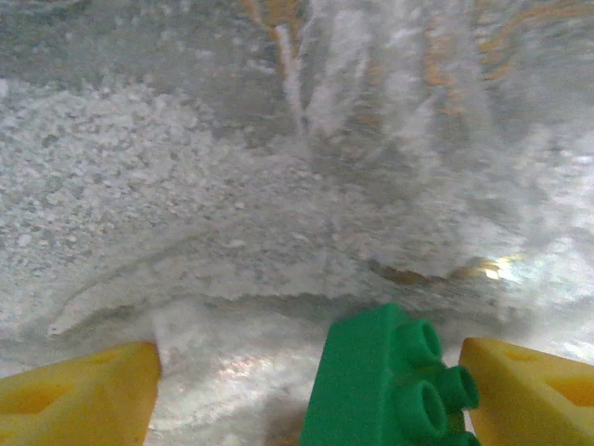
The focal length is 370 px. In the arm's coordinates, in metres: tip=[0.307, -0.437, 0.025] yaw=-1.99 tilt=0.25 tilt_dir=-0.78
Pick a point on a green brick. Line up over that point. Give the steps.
Green brick: pixel (390, 391)
Going straight down, the gripper lands at: (306, 360)
Error right in the image: about 0.012 m
Error up in the image: about 0.012 m, ignoring height (the point only appears below the landing spot because of the viewpoint)
Image right, in the arm's axes = (cos(yaw), sin(yaw)) = (cos(-1.99), sin(-1.99)) = (-0.407, -0.913)
Image up, in the arm's axes = (-sin(yaw), cos(yaw)) = (0.913, -0.407)
Move = error right * image right + error up * image up = 0.012 * (-0.407, -0.913) + 0.012 * (0.913, -0.407) = (0.006, -0.016) m
New position = tip + move = (0.307, -0.437) + (0.006, -0.016) = (0.313, -0.453) m
Distance to move = sqrt(0.006^2 + (-0.016)^2) = 0.017 m
Lined up before the move (within 0.02 m)? 0.017 < 0.02, so yes
